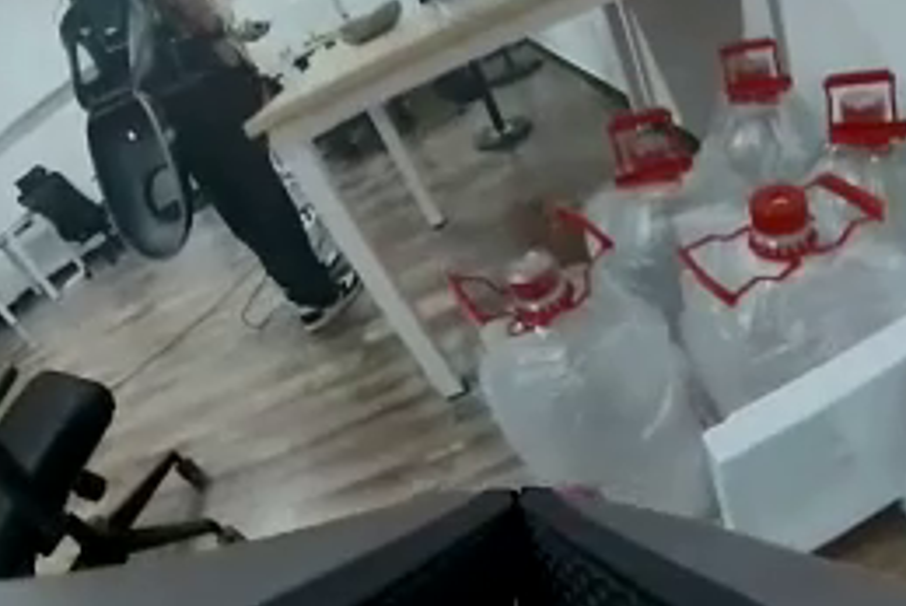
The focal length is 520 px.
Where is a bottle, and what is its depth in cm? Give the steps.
Position in the image: (582, 376)
Endpoints: (496, 419), (684, 366)
Apparent size = sqrt((684 - 496)**2 + (419 - 366)**2) = 195 px
Real size ~ 24.4 cm
Depth = focal length * real size / apparent size = 520 * 24.4 / 195 = 65.1 cm
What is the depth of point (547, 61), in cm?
328.1
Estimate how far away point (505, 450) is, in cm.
104.4
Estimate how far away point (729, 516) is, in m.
0.512
